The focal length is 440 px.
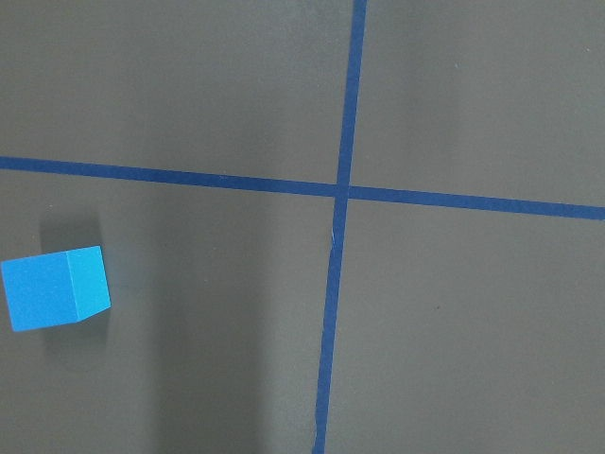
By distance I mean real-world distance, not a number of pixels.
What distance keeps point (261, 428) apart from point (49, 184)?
0.857 feet

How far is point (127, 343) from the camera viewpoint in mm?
355

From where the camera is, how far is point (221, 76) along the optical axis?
344mm

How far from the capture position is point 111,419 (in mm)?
357

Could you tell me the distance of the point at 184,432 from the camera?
35.6 cm

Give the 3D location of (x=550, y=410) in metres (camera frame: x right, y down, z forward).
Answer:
(0.198, 0.148, 0.347)

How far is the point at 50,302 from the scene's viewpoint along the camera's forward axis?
0.303m

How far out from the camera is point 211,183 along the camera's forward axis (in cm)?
34.7

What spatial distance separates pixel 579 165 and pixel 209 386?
342mm

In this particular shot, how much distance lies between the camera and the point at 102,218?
1.153 ft

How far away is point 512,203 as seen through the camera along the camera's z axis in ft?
1.118

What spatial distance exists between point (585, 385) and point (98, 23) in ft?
1.583

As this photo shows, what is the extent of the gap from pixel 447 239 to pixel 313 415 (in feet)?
0.582

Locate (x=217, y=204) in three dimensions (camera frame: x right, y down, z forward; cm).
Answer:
(-6.8, -1.6, 34.8)

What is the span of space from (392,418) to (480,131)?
23.8 cm

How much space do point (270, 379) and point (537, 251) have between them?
0.770ft

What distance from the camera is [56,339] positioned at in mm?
356

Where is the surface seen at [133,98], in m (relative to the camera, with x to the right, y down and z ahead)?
(-0.134, -0.101, 0.347)
